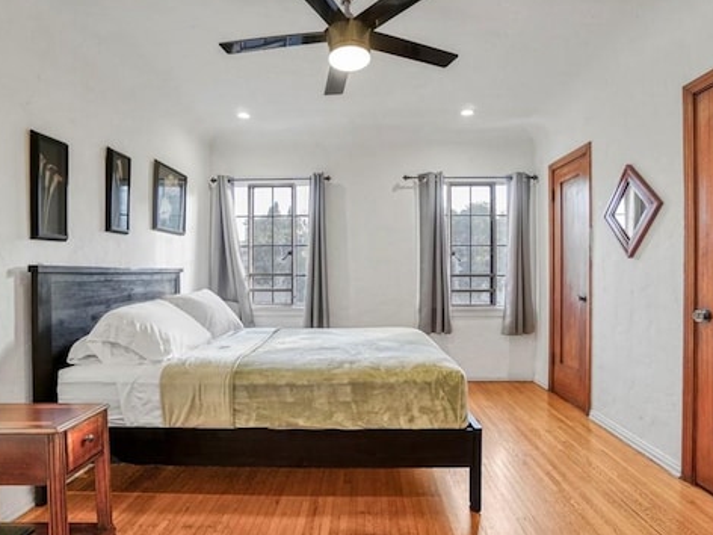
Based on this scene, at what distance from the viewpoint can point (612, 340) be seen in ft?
10.4

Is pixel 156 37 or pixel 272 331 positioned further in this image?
pixel 272 331

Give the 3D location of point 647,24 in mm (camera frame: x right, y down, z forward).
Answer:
(1711, -1423, 2657)

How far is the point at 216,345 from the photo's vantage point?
9.45 ft

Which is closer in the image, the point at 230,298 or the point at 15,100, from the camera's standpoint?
the point at 15,100

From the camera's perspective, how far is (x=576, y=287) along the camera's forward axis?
3853mm

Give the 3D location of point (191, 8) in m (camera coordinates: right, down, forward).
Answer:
(-0.91, -1.42, 2.53)

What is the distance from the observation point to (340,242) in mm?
4810

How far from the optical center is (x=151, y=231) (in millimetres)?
3587

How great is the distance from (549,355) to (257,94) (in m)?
3.56

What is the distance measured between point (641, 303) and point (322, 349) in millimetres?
2051

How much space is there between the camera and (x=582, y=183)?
376cm

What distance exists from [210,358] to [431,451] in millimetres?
1213

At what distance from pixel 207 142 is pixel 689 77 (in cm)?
410

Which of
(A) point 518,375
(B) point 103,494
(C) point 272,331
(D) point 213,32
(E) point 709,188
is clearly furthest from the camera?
(A) point 518,375

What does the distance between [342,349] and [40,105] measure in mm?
2060

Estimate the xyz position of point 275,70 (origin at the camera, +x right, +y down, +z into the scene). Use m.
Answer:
(-0.58, -1.42, 3.30)

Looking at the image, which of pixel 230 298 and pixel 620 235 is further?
pixel 230 298

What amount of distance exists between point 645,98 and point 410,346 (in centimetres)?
215

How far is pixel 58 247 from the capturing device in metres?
2.49

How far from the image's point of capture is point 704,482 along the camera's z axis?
2277 mm

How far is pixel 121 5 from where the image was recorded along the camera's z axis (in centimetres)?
250

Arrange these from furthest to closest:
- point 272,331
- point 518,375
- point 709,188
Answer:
1. point 518,375
2. point 272,331
3. point 709,188
